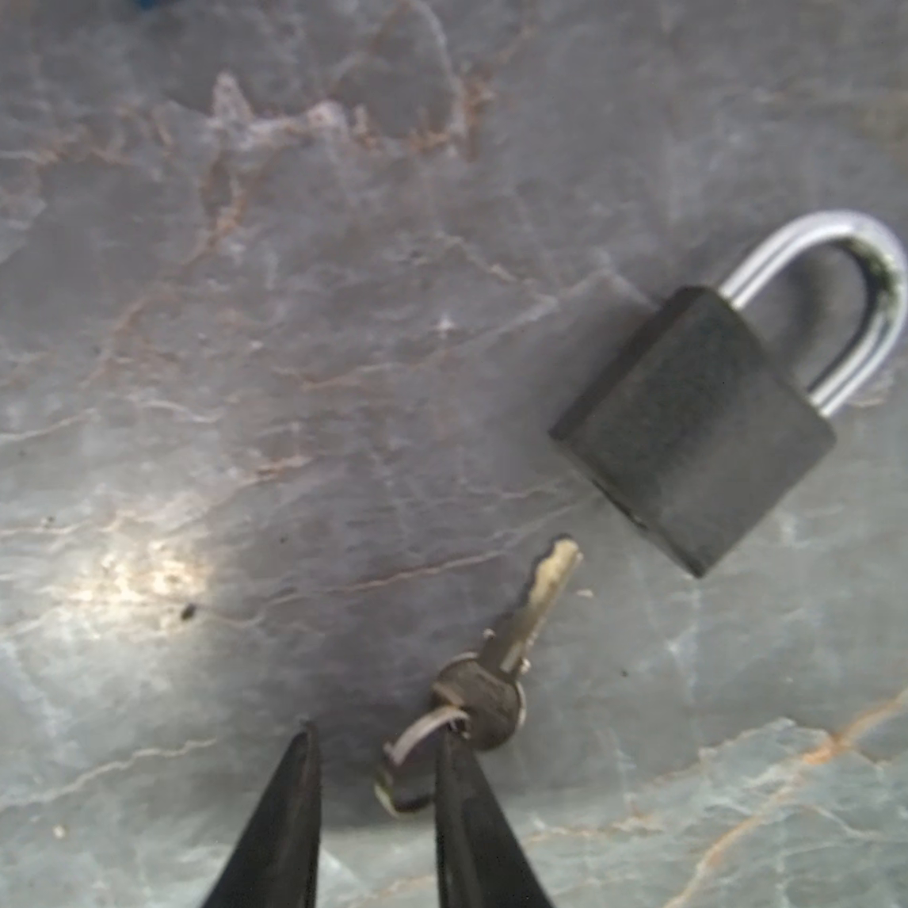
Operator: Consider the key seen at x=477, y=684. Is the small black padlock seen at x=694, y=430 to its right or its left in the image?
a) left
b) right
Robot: b) right
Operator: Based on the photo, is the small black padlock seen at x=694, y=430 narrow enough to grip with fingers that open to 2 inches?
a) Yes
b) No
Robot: a) Yes
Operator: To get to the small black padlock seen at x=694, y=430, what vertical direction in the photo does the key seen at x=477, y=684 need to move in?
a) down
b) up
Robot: b) up
